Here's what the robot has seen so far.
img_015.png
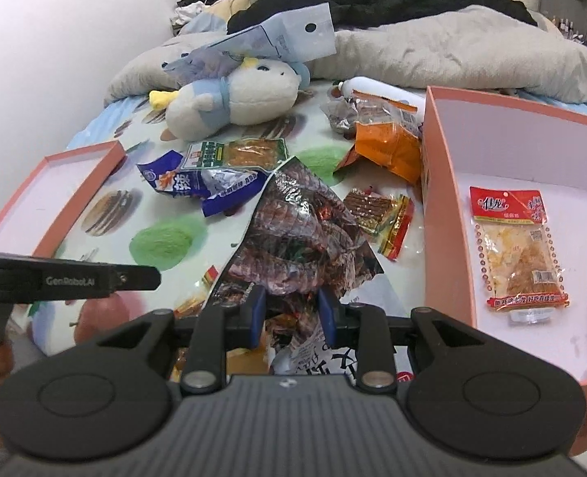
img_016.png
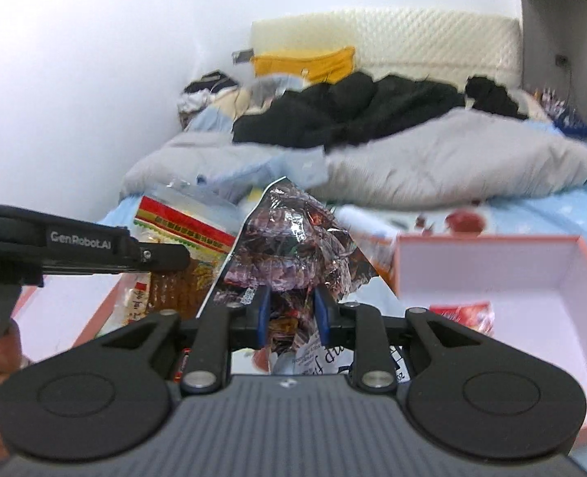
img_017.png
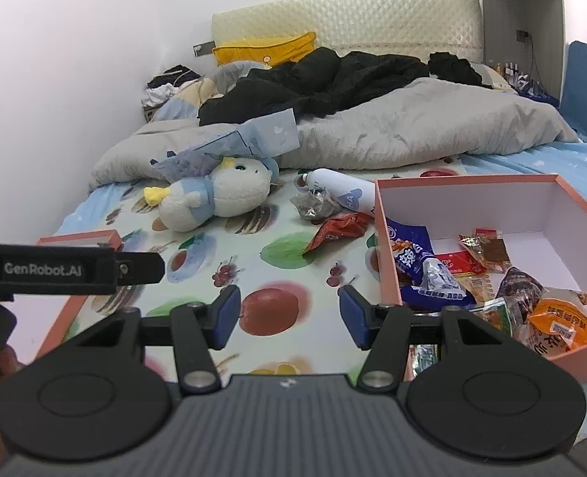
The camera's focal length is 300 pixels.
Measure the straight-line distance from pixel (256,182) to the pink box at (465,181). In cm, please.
36.6 centimetres.
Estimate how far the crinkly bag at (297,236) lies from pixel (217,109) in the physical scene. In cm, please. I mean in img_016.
140.5 centimetres.
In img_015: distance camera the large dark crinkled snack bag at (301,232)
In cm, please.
15.5 centimetres.
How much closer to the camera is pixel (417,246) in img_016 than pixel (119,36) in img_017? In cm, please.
91.5 centimetres.
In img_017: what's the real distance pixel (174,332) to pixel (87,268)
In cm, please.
6.7 centimetres.
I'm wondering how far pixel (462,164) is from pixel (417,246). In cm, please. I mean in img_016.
34.4 centimetres.
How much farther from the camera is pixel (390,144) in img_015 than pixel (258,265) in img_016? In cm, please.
17.5 centimetres.
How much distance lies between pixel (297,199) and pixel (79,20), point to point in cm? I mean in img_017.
162.7 centimetres.
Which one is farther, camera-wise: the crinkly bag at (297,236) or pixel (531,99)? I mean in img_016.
Pixel (531,99).
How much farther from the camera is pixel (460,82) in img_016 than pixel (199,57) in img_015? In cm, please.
110.9 centimetres.
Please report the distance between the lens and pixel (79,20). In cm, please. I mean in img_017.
97.7 centimetres.
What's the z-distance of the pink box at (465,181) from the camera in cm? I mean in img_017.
39.8 centimetres.
